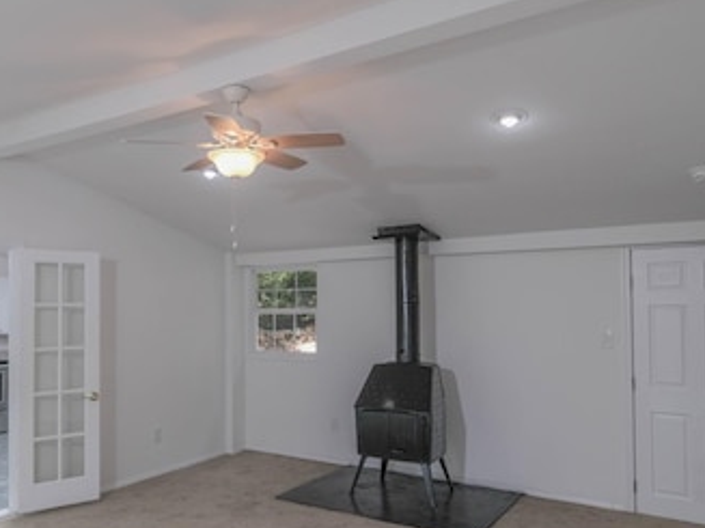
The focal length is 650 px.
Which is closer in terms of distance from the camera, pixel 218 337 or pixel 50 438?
pixel 50 438

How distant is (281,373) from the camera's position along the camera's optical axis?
6510 millimetres

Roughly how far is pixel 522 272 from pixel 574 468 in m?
1.57

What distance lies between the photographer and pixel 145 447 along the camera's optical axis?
18.0 feet

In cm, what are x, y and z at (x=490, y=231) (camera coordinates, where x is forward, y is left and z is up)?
(541, -106, 25)

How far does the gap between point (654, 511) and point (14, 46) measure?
5.06m

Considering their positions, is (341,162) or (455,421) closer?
(341,162)

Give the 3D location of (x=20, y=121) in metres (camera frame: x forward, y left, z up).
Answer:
(3.74, 2.02, 0.86)

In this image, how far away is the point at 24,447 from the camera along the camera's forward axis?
436 centimetres

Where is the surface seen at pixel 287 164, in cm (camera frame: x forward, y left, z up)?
(314, 33, 47)

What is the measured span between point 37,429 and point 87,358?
0.63m

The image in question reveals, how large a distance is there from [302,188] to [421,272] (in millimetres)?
1409

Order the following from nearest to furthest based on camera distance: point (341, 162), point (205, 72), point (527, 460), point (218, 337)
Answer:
point (205, 72) < point (341, 162) < point (527, 460) < point (218, 337)

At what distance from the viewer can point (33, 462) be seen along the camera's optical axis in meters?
4.41

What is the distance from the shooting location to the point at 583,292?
17.3ft

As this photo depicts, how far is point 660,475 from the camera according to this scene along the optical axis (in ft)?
16.4

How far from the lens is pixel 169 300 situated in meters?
5.86

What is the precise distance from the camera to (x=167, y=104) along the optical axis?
10.4 feet

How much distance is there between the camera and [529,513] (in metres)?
4.87

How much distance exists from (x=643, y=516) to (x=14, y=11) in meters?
5.04

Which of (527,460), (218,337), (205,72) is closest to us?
(205,72)

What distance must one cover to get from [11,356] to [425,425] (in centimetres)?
309

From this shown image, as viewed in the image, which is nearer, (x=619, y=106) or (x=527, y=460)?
(x=619, y=106)
